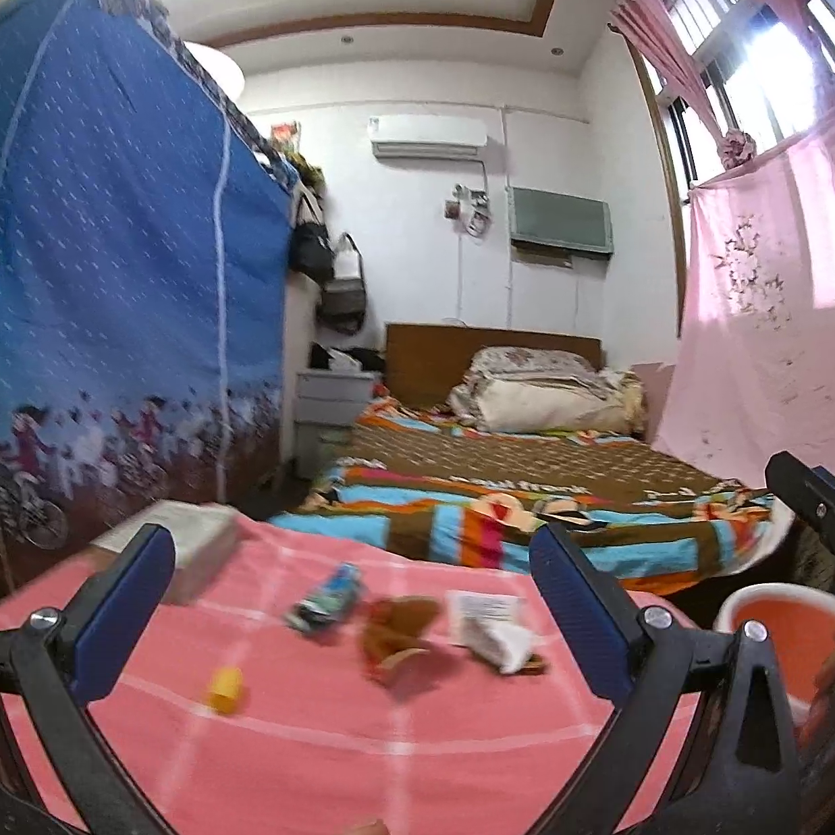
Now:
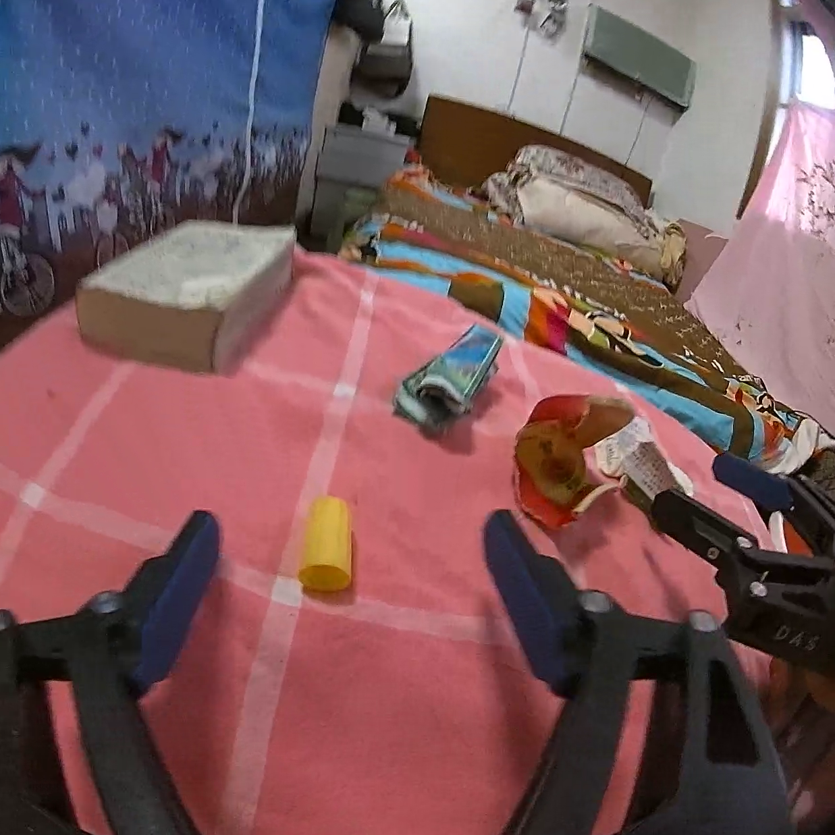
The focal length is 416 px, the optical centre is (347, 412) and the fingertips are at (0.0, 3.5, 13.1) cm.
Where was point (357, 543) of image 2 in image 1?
[247, 692]
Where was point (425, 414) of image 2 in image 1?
[305, 624]
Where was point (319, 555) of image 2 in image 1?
[218, 691]
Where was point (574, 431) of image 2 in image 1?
[388, 621]
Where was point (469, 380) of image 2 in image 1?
[335, 601]
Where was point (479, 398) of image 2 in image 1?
[350, 611]
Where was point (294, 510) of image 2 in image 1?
[212, 675]
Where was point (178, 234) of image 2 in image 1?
[155, 512]
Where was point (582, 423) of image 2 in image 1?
[392, 616]
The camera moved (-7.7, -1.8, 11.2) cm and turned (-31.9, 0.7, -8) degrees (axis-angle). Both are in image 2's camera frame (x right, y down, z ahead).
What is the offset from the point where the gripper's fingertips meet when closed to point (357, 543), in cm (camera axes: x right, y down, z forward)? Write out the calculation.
Same point in image 1: (247, 692)
Lens distortion: too large to triangulate
Depth ≈ 13.4 cm
Right of the camera ≈ 0.3 cm
Down from the camera ≈ 4.4 cm
From the fingertips = (right, down, depth) - fingertips = (0.3, 4.4, 13.4) - (0.0, 3.5, 13.1) = (0.3, 0.9, 0.3) cm
If I closed now, would that point be between the fingertips? yes
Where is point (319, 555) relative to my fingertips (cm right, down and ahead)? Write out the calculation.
Same point in image 1: (218, 691)
Lens distortion: too large to triangulate
Depth ≈ 11.4 cm
Right of the camera ≈ -0.8 cm
Down from the camera ≈ 4.1 cm
From the fingertips = (right, down, depth) - fingertips = (-0.8, 4.1, 11.4) - (0.0, 3.5, 13.1) = (-0.8, 0.6, -1.7) cm
If I closed now, would that point be between the fingertips? yes
